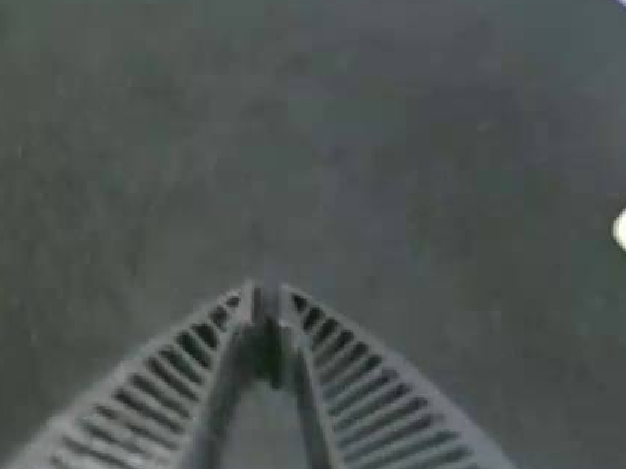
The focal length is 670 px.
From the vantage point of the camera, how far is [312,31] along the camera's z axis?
272 millimetres

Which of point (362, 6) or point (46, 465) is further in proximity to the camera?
point (362, 6)

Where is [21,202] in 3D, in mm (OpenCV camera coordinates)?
(-115, -13, 264)

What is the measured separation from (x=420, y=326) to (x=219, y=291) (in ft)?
0.255

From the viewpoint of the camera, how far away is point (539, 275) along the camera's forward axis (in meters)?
0.256

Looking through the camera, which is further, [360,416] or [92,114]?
[92,114]

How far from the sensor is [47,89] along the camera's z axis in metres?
0.271

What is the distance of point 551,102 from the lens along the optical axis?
0.868 ft

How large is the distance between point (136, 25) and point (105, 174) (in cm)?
6.4

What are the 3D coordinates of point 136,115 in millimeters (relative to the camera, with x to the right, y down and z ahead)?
(-72, -48, 269)

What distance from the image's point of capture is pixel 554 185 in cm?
26.0

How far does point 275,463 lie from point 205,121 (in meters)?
0.134

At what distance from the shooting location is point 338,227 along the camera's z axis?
0.856ft

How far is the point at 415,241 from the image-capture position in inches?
10.20

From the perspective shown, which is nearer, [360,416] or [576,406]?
[360,416]

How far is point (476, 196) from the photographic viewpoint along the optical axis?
0.261 m

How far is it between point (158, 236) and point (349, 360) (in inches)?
6.61

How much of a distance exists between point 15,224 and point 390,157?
15.0cm

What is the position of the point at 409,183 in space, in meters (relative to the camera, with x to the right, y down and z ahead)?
(0.038, -0.020, 0.262)

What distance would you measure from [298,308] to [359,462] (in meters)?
0.039

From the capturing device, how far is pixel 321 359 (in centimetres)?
10.9
